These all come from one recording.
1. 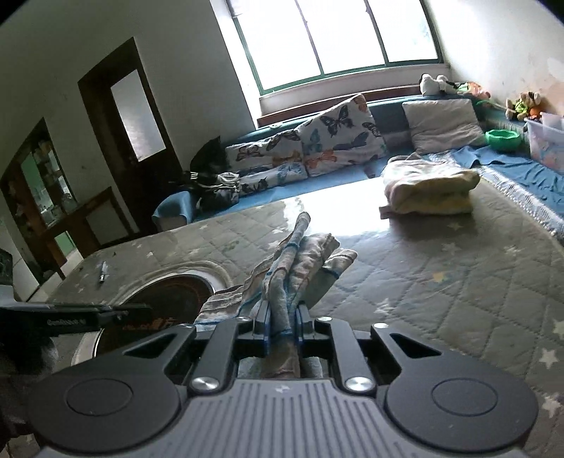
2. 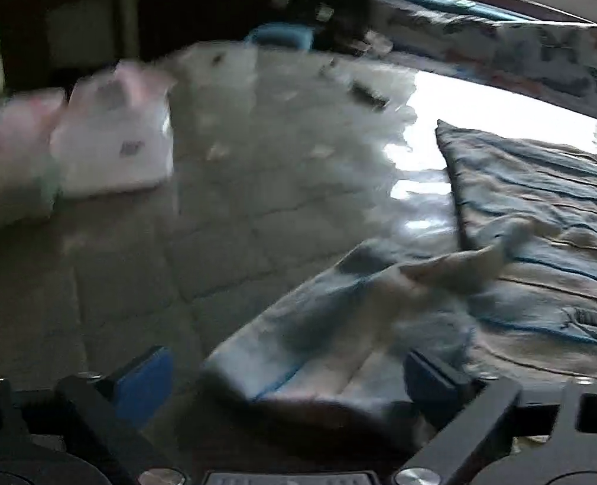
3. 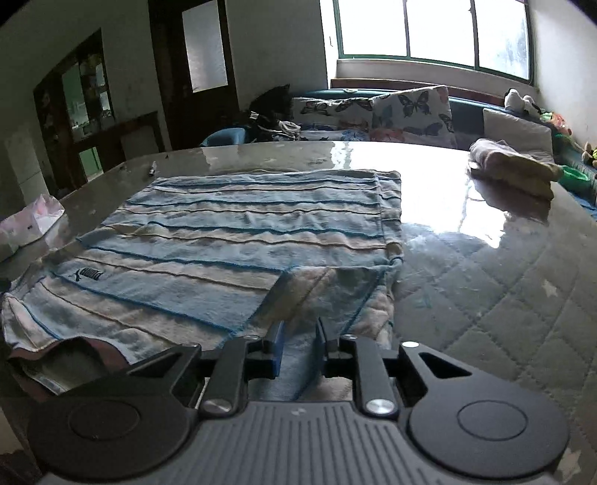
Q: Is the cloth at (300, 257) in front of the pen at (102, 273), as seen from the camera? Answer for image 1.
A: yes
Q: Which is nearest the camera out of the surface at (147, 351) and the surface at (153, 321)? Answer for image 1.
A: surface at (147, 351)
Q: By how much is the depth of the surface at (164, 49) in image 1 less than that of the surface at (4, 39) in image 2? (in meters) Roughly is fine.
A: 0.74
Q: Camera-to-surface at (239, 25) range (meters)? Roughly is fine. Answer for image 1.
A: 2.03
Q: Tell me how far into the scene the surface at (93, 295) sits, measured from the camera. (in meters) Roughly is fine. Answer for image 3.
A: 0.22
